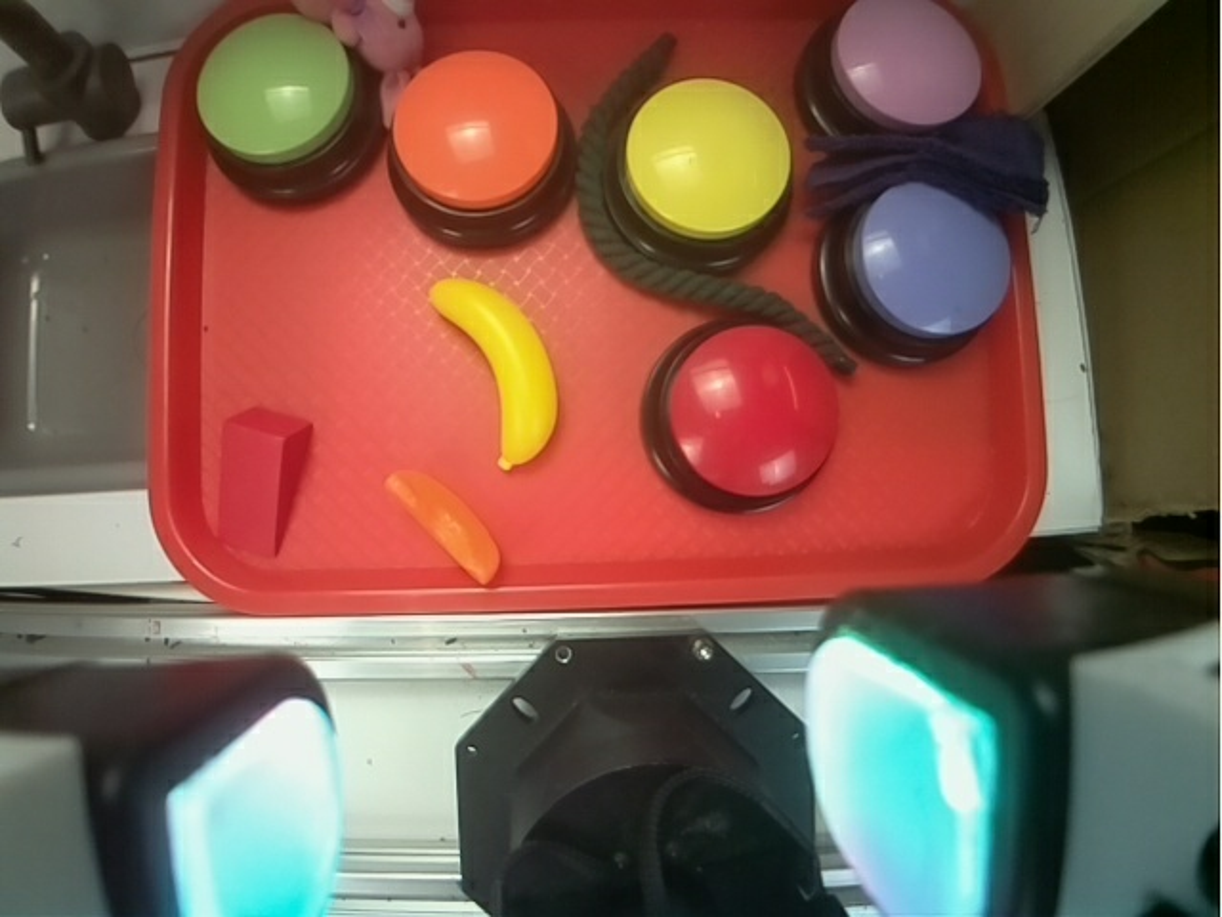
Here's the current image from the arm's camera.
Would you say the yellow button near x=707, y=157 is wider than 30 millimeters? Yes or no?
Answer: Yes.
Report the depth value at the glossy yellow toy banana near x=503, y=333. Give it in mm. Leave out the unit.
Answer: 271
